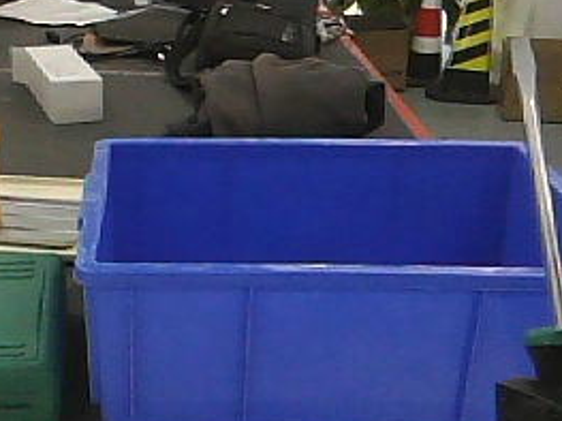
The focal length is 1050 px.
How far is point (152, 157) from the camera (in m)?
1.173
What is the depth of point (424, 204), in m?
1.173
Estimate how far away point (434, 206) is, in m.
1.174
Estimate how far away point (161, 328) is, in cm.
90.0
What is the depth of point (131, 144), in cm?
117.7
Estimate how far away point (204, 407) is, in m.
0.931
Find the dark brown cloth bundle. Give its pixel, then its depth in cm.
(255, 95), 158.4 cm
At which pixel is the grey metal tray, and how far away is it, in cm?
(37, 221), 139.4 cm
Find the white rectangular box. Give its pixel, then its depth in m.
(69, 90), 1.789 m
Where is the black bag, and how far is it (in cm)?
(283, 20), 214.8 cm
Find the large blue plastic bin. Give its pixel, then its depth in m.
(248, 287), 0.869 m
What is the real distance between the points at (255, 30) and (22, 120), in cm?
51.2
